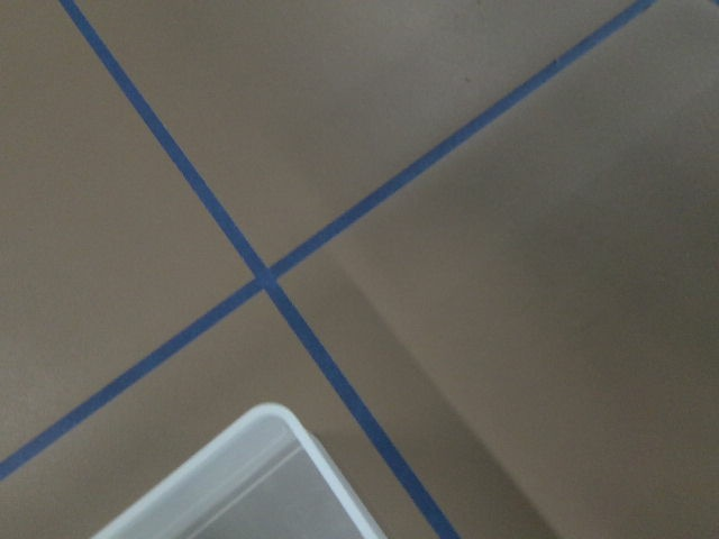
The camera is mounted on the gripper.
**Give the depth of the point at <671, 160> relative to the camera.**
Approx. 14 inches

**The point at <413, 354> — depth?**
Approx. 13 inches

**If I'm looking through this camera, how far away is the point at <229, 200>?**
Approx. 15 inches

